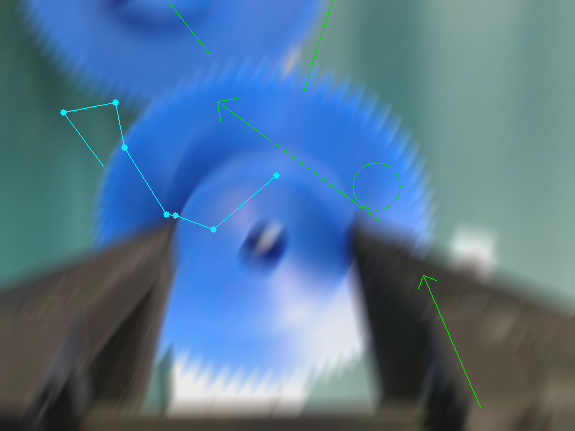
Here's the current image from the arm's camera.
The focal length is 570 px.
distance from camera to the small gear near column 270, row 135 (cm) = 16.3
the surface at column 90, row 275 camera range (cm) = 11.3
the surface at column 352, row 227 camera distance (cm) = 16.0
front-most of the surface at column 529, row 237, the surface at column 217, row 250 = surface at column 217, row 250
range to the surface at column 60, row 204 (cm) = 26.4
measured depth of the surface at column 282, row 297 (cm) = 16.0
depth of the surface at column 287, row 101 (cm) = 16.0
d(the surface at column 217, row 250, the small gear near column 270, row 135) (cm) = 3.6
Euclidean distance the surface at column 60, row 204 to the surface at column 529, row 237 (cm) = 21.2
